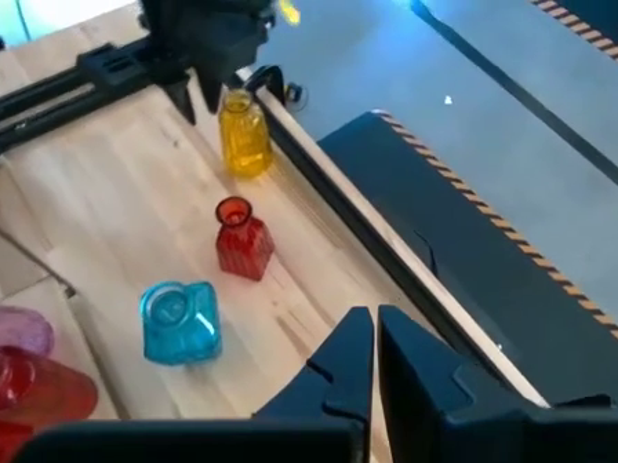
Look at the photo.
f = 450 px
How wide is the yellow vase at pixel x=247, y=152 where the fingers would close on it? Round it. -> The yellow vase at pixel x=247, y=152: about 5 cm.
Length of the yellow vase at pixel x=247, y=152? Round it. -> About 11 cm, I think.
Out of the red vase at pixel x=244, y=243 and the yellow vase at pixel x=247, y=152, which is closer in? -> The closer one is the red vase.
